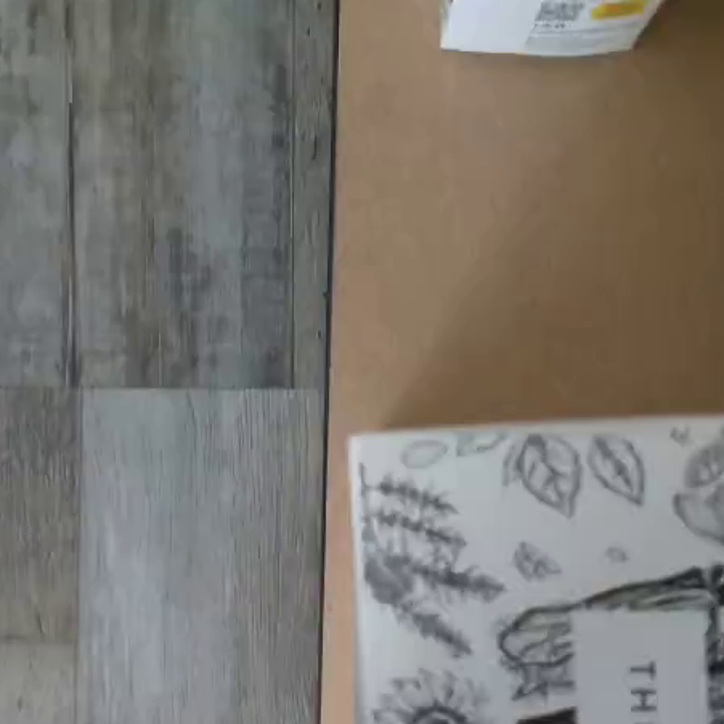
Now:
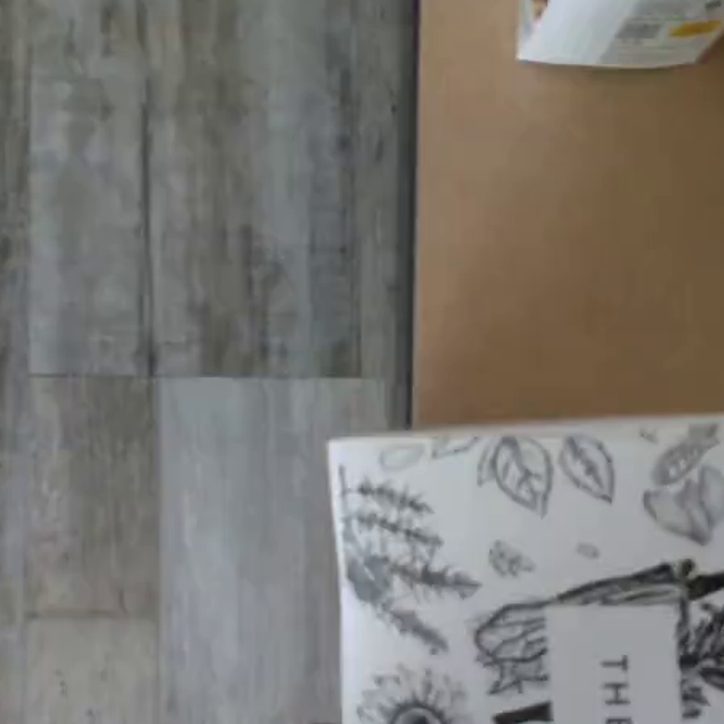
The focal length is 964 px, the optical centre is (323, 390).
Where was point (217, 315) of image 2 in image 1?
[144, 323]
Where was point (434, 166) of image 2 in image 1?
[351, 161]
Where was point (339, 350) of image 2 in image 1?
[272, 359]
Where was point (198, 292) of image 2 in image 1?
[124, 299]
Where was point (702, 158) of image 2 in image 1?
[638, 151]
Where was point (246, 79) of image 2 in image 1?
[177, 76]
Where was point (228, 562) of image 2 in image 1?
[153, 585]
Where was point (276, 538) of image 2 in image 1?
[204, 559]
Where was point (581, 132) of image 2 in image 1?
[508, 124]
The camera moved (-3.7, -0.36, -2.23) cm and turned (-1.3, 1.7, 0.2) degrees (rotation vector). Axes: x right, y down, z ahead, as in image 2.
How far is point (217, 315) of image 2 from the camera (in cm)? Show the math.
Match in image 1: (144, 323)
Lens distortion: small
With the camera's turn undone = (144, 323) rotated by (1.3, -1.7, -0.2) degrees = (114, 301)
Shift in x = 114 - 217 = -103 px
Pixels from centre = 114 - 323 = -209 px
Depth = (focal length × move right - pixels from centre × move ahead) / shift = (964 × (-3.7) - (-209) × (-2.23)) / (-103) = (-3566.8 - 466.07) / (-103) = -4032.87 / (-103) = 39.2 cm
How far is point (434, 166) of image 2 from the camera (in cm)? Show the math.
Match in image 1: (351, 161)
Lens distortion: small
With the camera's turn undone = (351, 161) rotated by (1.3, -1.7, -0.2) degrees = (322, 138)
Shift in x = 322 - 434 = -112 px
Pixels from centre = 322 - 323 = -1 px
Depth = (focal length × move right - pixels from centre × move ahead) / shift = (964 × (-3.7) - (-1) × (-2.23)) / (-112) = (-3566.8 - 2.23) / (-112) = -3569.03 / (-112) = 31.9 cm
